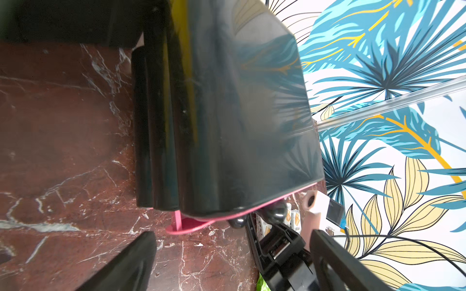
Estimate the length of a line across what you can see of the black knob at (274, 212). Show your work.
Actual size ≈ 2.7 cm
Edges: (262, 218), (287, 208)
Size in pixels = √((287 − 262)² + (218 − 208)²) = 27 px
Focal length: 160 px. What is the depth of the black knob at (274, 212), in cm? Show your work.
Depth = focal length × actual size / size in pixels = 160 × 2.7 / 27 = 16.0 cm
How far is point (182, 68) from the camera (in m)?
0.12
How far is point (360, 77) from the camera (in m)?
0.53
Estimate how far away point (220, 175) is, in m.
0.11
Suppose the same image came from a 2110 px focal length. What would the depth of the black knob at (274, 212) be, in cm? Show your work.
Depth = focal length × actual size / size in pixels = 2110 × 2.7 / 27 = 211.0 cm
